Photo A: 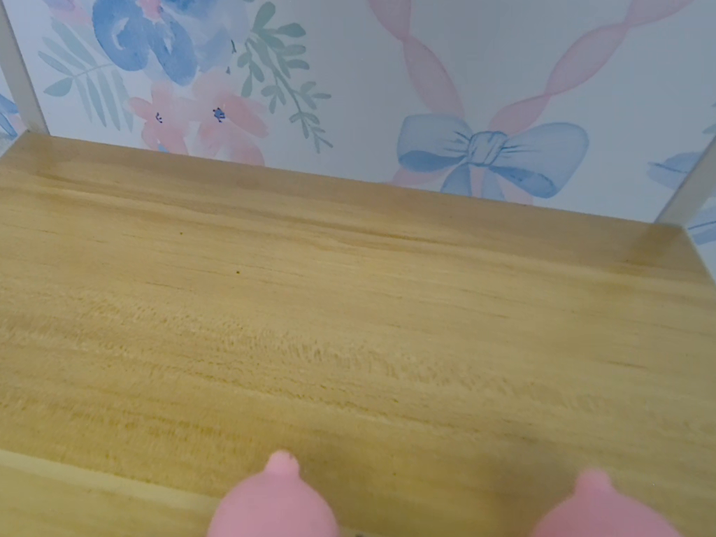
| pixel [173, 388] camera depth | 12.8 centimetres |
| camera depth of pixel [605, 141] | 41.6 centimetres |
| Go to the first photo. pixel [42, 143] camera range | 19.7 centimetres |
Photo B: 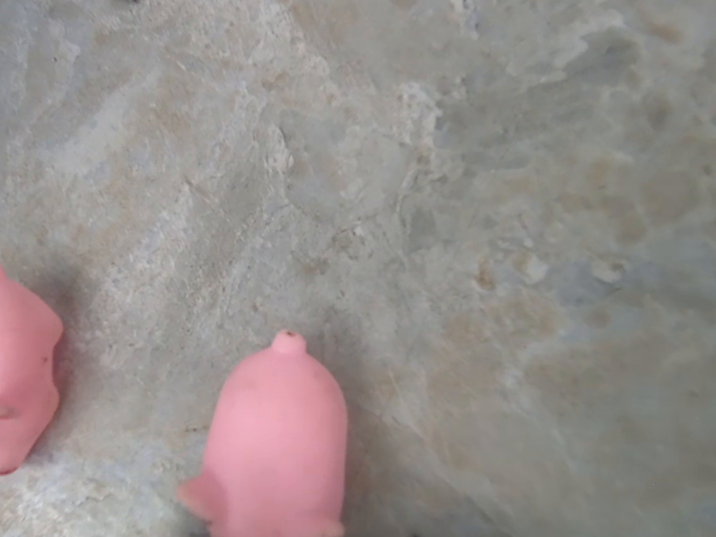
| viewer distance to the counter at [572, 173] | 13.8 centimetres |
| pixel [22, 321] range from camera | 10.1 centimetres |
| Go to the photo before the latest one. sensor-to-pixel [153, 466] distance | 11.2 centimetres |
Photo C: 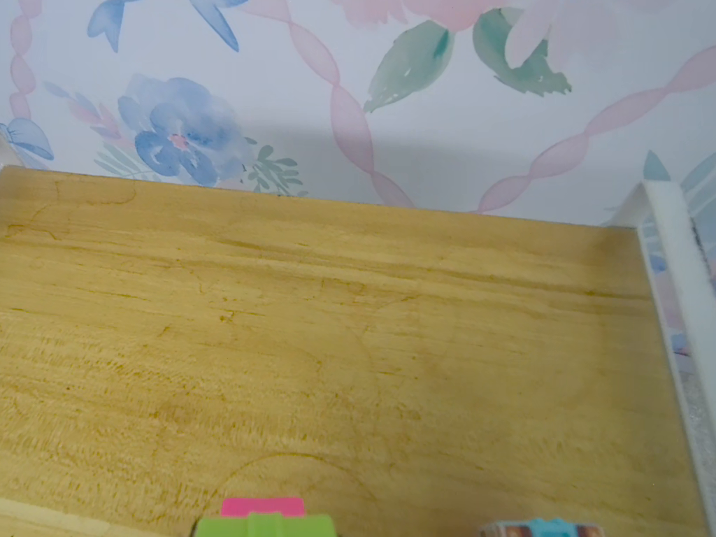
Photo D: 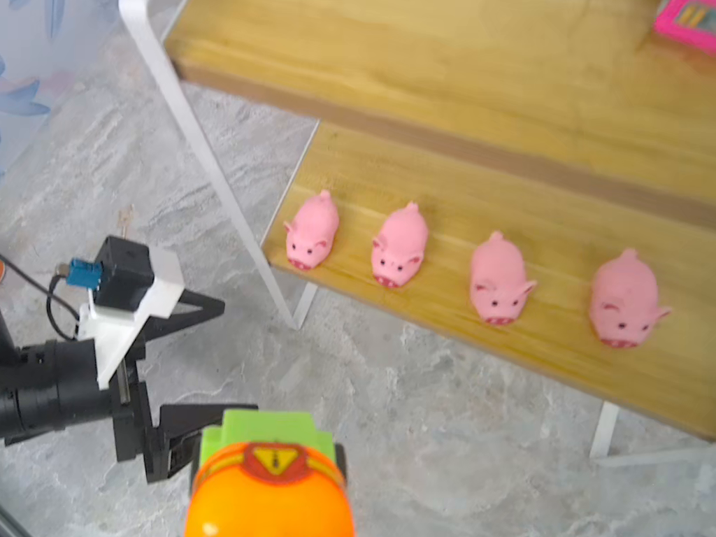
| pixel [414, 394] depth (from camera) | 46.0 centimetres |
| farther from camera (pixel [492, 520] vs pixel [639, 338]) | Pixel [492, 520] |
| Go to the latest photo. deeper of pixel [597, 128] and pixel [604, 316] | Pixel [604, 316] |
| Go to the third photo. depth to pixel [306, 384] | 16.7 centimetres |
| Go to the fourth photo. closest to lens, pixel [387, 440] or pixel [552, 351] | Pixel [552, 351] |
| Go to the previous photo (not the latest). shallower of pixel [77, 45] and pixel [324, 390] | Pixel [324, 390] |
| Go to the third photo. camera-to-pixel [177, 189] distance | 21.1 centimetres |
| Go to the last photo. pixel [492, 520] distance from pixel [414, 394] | 11.6 centimetres |
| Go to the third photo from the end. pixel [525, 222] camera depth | 13.4 centimetres |
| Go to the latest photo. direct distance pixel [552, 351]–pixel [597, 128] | 17.8 centimetres |
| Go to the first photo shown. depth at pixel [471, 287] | 17.9 centimetres |
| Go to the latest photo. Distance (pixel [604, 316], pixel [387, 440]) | 22.2 centimetres |
